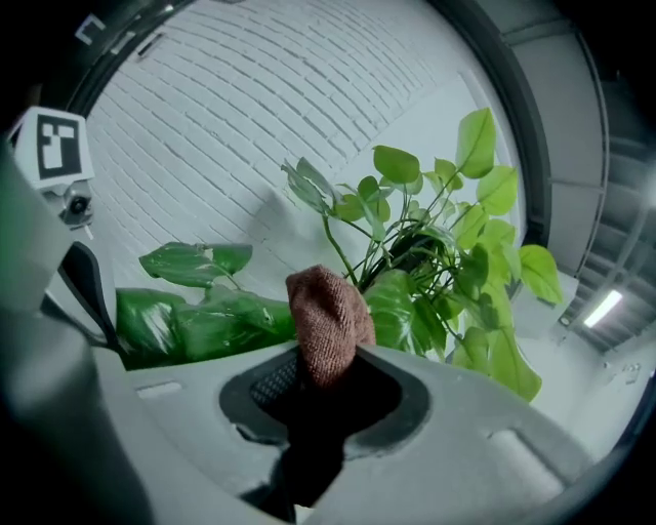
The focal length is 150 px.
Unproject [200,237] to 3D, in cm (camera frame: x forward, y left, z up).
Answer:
(47.3, 47.7, 9.2)

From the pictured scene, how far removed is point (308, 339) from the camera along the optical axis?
8.0 cm

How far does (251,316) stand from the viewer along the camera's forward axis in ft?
0.596

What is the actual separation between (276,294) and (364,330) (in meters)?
0.590

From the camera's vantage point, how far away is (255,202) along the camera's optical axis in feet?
1.608

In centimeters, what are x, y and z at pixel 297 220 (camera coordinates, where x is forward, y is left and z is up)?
(54.8, 11.5, 15.0)

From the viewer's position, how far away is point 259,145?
1.394 feet

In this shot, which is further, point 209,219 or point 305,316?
point 209,219

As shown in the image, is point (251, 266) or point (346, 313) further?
point (251, 266)

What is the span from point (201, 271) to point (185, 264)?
39mm

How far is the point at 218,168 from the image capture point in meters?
0.415

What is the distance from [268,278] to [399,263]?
489 mm

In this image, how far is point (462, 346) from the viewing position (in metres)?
0.246

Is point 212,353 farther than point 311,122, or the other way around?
point 311,122

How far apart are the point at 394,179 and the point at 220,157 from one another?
0.551m

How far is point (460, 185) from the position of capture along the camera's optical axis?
0.853 feet

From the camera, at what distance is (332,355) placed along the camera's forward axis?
0.242 feet
